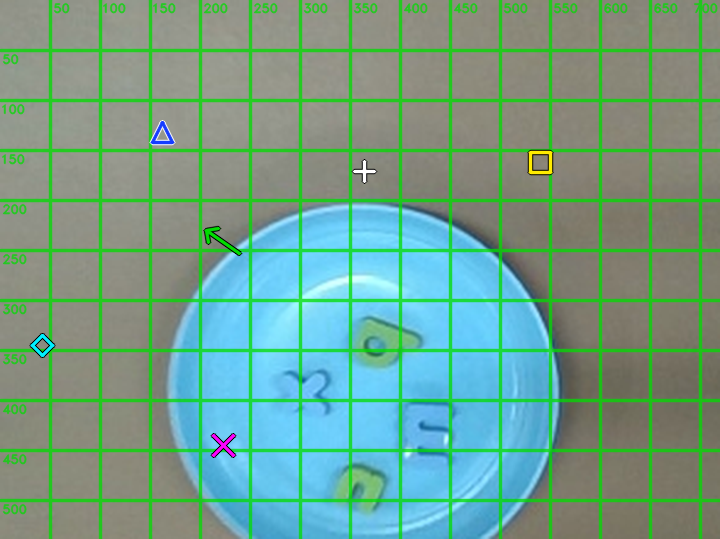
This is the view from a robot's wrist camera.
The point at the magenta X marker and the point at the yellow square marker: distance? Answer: It comes to 22 cm.
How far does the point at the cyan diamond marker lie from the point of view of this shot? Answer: 53 cm.
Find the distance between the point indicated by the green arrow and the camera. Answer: 51 cm from the camera.
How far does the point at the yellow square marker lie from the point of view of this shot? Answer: Roughly 49 cm.
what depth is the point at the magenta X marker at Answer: Depth: 51 cm.
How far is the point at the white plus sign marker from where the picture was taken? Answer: I'd say 50 cm.
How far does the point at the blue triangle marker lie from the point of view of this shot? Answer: I'd estimate 51 cm.
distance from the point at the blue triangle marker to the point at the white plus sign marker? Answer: Just about 11 cm.
